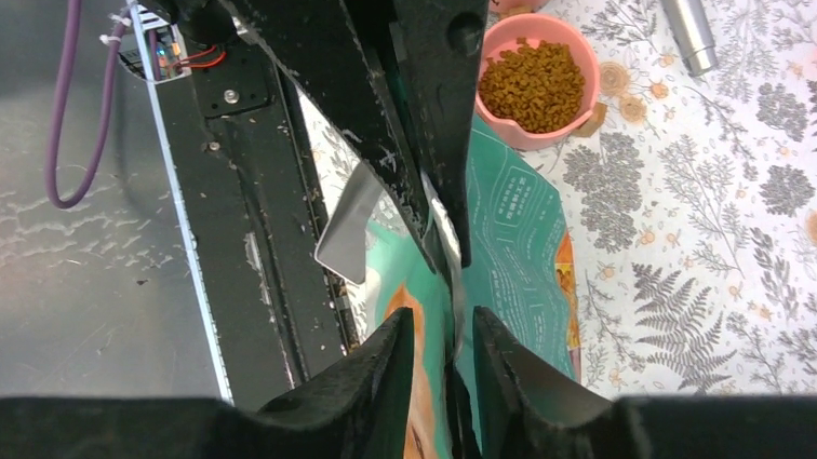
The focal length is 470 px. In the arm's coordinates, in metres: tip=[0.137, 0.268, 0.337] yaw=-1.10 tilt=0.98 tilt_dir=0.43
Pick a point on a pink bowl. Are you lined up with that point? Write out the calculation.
Pink bowl: pixel (537, 27)
Spot straight below the gripper: (431, 308)
Error right in the picture ≈ 0.109 m
Error up in the picture ≈ 0.280 m
Picture right, in the arm's axes = (cos(yaw), sin(yaw)) = (cos(-1.10), sin(-1.10)) = (0.454, -0.891)
Picture up, in the arm's axes = (-sin(yaw), cos(yaw)) = (0.891, 0.454)
Move = error right × picture right + error up × picture up = 0.109 × (0.454, -0.891) + 0.280 × (0.891, 0.454) = (0.299, 0.030) m
Goal = tip + move = (0.137, 0.268) + (0.299, 0.030) = (0.436, 0.298) m
Distance to move = √(0.299² + 0.030²) = 0.301 m
Lined up (within 0.02 m)? 0.301 ≥ 0.02, so no
